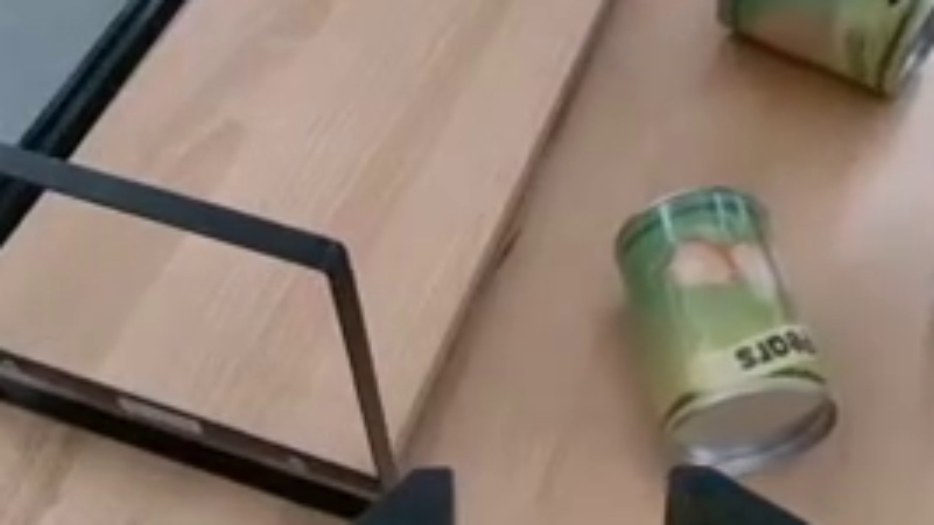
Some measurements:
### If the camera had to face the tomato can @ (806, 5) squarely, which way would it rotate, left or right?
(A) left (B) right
(B) right

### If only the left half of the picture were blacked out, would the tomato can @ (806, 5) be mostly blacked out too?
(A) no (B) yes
(A) no

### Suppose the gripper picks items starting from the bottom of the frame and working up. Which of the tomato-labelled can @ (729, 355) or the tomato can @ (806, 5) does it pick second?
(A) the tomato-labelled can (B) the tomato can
(B) the tomato can

